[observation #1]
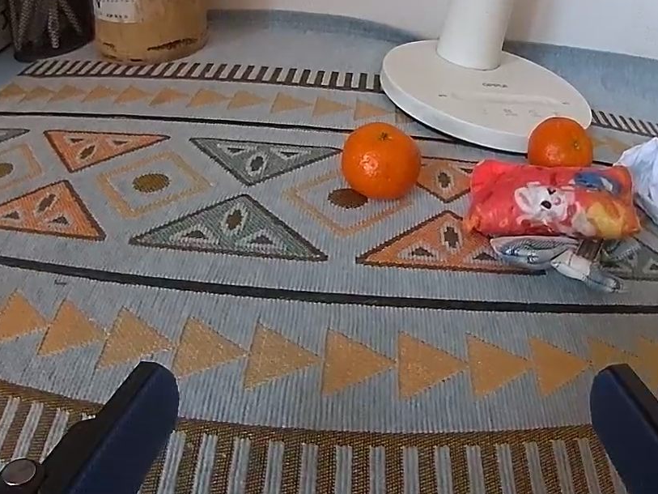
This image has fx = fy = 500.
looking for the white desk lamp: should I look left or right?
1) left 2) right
2

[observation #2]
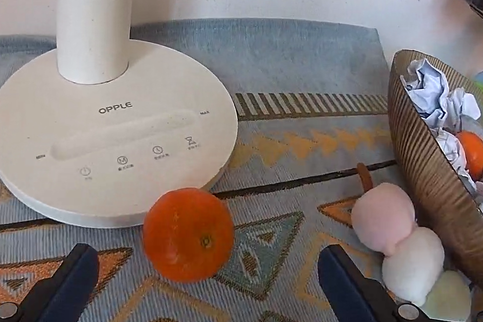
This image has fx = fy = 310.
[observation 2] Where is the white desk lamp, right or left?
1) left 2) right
1

